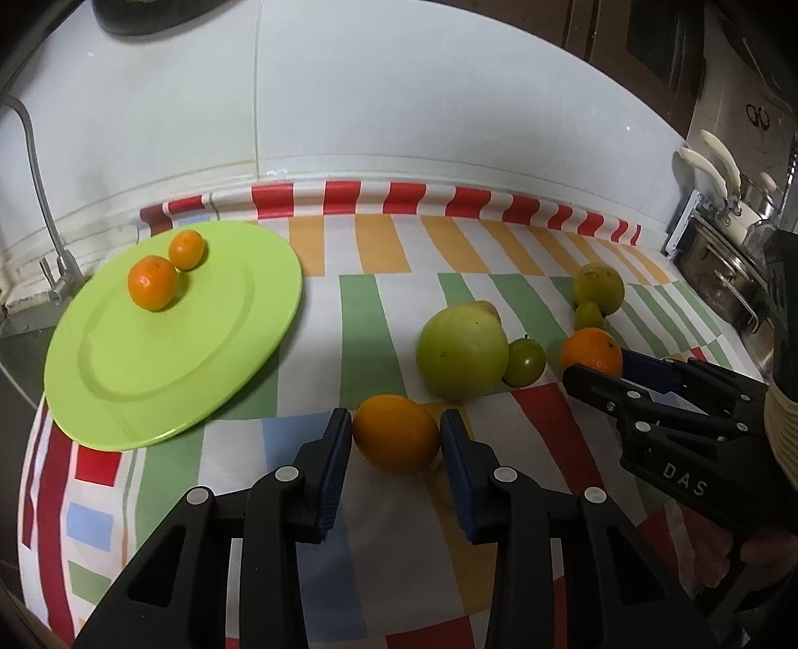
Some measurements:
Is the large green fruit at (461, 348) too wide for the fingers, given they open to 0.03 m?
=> Yes.
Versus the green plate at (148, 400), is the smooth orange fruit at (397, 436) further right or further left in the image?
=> Right.
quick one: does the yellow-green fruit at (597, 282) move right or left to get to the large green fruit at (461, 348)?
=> Left.
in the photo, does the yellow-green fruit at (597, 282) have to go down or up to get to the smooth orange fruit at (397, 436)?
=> Down.
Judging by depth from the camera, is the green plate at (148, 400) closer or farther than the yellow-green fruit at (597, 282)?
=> Closer.
